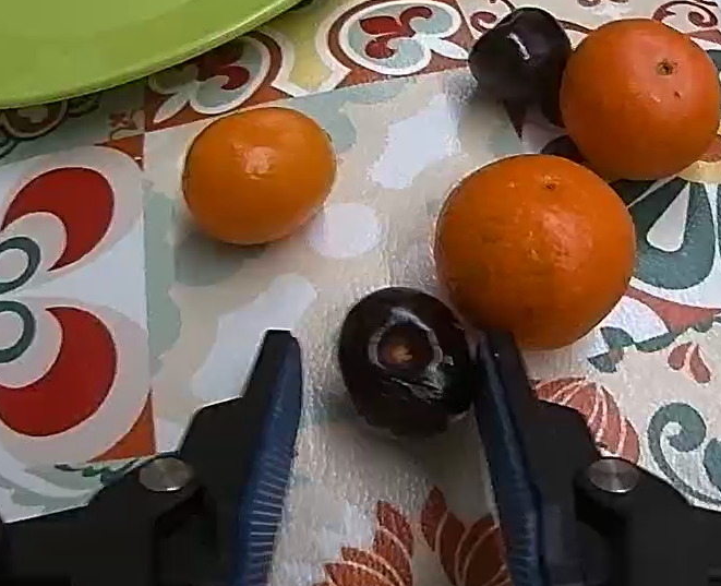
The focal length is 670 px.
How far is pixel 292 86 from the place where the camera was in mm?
181

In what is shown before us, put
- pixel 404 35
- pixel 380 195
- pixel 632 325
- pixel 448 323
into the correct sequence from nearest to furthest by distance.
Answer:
1. pixel 448 323
2. pixel 632 325
3. pixel 380 195
4. pixel 404 35

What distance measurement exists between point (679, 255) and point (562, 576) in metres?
0.100

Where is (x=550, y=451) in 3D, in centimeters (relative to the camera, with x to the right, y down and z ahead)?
(2.6, 2.3, 9.1)

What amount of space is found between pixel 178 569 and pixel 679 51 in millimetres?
144

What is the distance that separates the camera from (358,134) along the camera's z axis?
0.171 m

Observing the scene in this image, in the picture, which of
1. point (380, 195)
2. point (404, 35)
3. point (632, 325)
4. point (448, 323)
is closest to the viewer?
point (448, 323)

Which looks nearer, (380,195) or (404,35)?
(380,195)

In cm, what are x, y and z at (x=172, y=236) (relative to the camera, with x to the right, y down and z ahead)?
(-4.6, -1.3, 16.1)

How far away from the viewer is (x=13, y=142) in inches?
7.10

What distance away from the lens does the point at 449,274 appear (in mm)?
125

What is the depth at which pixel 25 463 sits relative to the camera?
135 millimetres

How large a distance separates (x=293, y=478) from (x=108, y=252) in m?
0.073

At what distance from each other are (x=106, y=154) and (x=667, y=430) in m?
0.158

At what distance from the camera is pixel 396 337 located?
11.8cm

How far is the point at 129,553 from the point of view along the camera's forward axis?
7.1 centimetres

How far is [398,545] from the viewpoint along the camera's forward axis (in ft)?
0.406

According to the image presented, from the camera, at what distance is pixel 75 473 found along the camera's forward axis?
0.438 ft

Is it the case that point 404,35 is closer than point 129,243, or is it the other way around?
point 129,243

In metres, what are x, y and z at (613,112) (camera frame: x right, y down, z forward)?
(0.056, -0.039, 0.138)

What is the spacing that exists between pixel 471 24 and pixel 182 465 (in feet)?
0.515

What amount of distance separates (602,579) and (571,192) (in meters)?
0.073
